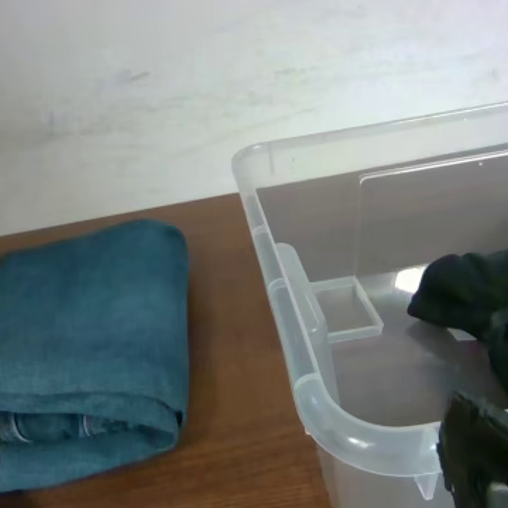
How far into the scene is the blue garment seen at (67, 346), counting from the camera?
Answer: The blue garment seen at (67, 346) is at a depth of 31.8 centimetres.
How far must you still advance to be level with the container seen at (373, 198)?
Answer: Counting only the direction the gripper points, the container is ahead of the jaw tips by 28.5 centimetres.
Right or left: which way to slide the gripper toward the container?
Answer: To line up with the container, the gripper must shift right.
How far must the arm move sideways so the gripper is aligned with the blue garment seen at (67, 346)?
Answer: The off-center distance of the blue garment seen at (67, 346) from the gripper centerline is 10.8 centimetres left.
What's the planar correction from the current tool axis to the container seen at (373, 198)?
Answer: The alignment correction needed for the container seen at (373, 198) in the gripper's frame is 12.2 centimetres right and 5.0 centimetres down.
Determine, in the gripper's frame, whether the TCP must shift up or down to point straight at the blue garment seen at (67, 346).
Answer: In the tool frame, pointing straight at the blue garment seen at (67, 346) requires the gripper to move down.
